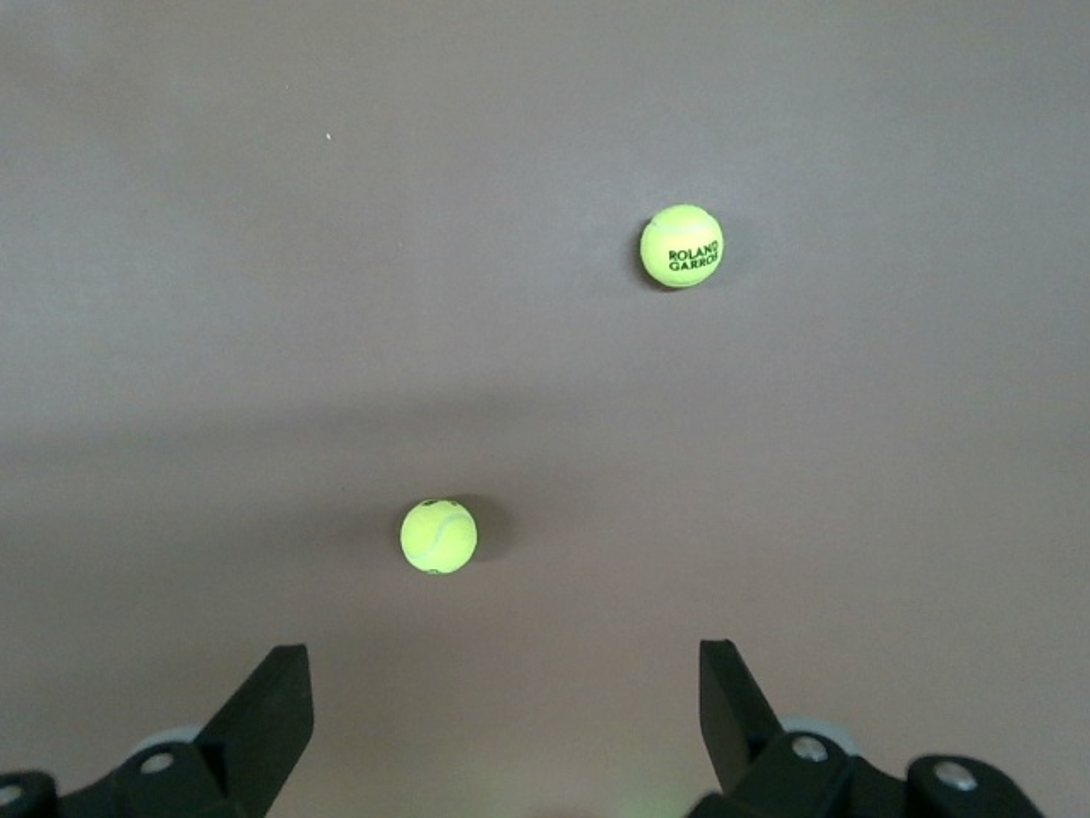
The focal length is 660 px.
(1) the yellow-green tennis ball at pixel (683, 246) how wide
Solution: The yellow-green tennis ball at pixel (683, 246): about 66 mm.
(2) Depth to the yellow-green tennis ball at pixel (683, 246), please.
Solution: About 533 mm from the camera.
